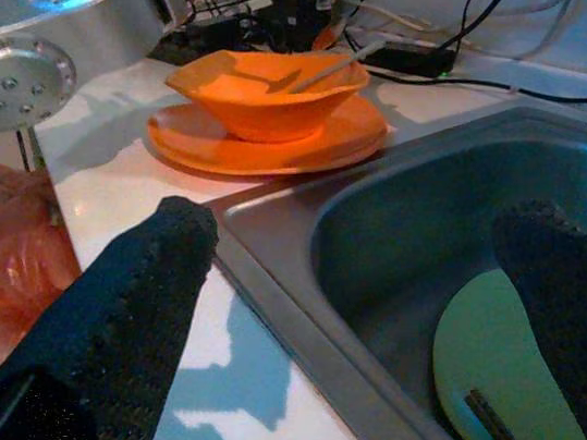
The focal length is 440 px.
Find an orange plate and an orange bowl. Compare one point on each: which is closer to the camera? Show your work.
Orange plate: at (186, 136), depth: about 42.3 cm
Orange bowl: at (240, 87), depth: about 47.7 cm
Comparison: 42.3 < 47.7
Closer: orange plate
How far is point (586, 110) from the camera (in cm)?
49.1
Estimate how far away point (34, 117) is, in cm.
23.5
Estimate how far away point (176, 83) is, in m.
0.422
